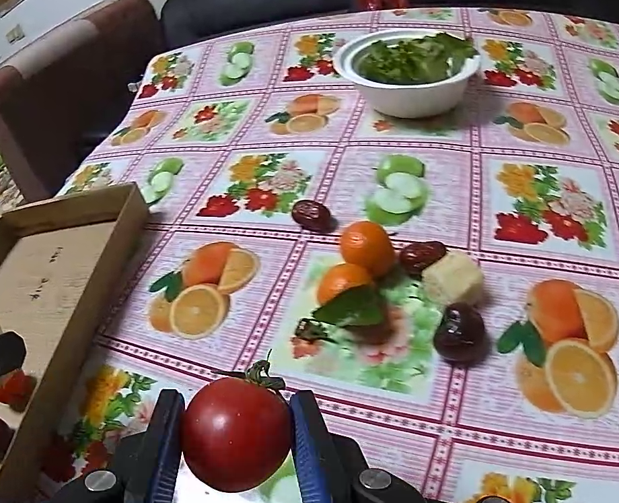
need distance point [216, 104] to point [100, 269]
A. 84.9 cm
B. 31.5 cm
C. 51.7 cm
B
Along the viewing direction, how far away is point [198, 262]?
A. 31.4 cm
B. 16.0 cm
A
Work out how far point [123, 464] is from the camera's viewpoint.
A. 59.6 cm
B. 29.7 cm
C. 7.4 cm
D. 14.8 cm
C
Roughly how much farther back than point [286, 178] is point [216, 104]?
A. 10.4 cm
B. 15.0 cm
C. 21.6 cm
B
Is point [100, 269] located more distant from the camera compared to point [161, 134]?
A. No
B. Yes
A
